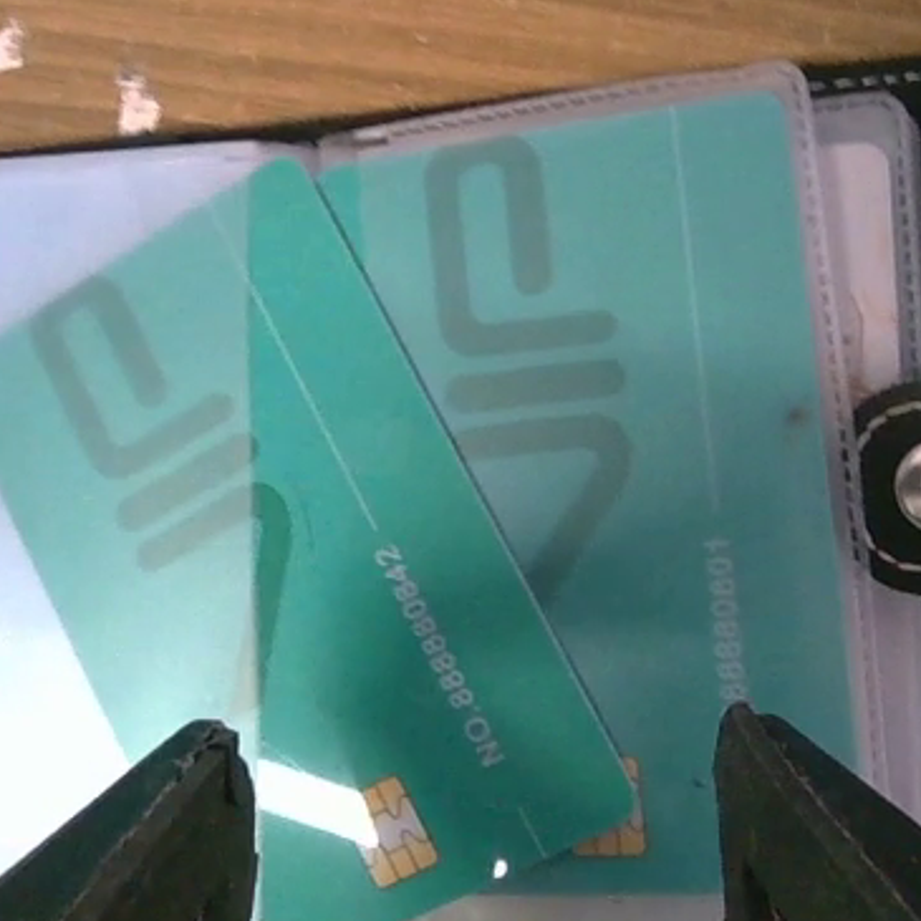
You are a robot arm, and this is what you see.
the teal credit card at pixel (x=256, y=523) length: 0.085 m
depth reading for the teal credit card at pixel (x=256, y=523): 0.117 m
